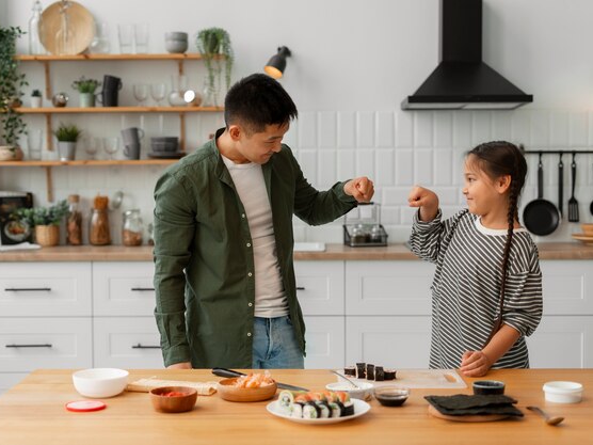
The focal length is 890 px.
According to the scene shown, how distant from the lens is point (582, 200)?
190 inches

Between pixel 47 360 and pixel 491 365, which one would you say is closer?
pixel 491 365

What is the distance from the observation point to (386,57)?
4.82 meters

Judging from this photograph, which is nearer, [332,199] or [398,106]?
[332,199]

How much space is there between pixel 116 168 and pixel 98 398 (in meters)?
2.97

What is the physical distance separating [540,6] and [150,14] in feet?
6.89

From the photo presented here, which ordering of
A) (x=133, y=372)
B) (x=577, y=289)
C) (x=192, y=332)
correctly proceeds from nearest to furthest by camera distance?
(x=133, y=372) < (x=192, y=332) < (x=577, y=289)

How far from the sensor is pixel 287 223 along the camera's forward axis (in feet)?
8.97

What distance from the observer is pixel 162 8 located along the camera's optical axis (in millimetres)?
4793

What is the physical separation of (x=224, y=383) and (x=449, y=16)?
3168mm

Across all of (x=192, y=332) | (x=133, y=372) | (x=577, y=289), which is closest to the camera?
(x=133, y=372)

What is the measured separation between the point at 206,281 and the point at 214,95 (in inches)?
88.7

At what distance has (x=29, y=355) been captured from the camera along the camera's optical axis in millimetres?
4250

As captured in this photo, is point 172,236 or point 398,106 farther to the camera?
point 398,106

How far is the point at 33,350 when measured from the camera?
167 inches

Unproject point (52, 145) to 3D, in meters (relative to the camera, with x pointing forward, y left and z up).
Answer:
(4.85, 1.33, 0.42)

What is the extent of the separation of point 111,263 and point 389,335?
137 centimetres

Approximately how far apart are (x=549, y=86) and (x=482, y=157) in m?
2.57

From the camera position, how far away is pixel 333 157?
4.84m

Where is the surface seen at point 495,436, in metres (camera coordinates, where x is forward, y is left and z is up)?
(1.75, -0.39, -0.42)

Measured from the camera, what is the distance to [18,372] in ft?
14.0

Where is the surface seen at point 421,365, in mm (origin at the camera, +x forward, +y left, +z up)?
(4218, -593, -677)

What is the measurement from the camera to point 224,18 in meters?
4.79
